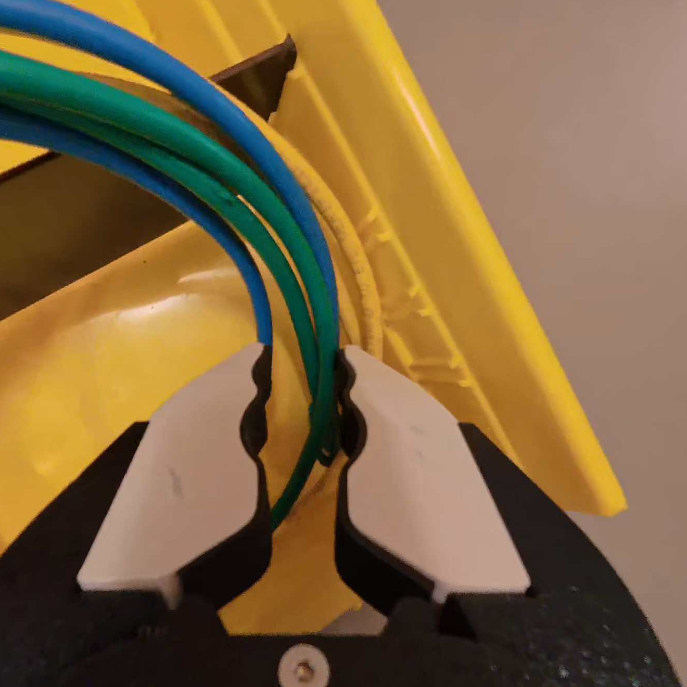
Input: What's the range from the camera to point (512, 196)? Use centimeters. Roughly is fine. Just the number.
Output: 22
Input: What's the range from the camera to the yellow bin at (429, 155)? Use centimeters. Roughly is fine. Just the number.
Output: 9
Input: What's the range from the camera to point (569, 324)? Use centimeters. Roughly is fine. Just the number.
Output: 23
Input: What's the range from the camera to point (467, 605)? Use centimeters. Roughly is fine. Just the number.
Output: 6
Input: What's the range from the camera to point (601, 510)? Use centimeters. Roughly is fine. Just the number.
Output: 10
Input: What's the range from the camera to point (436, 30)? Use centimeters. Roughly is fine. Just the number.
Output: 22
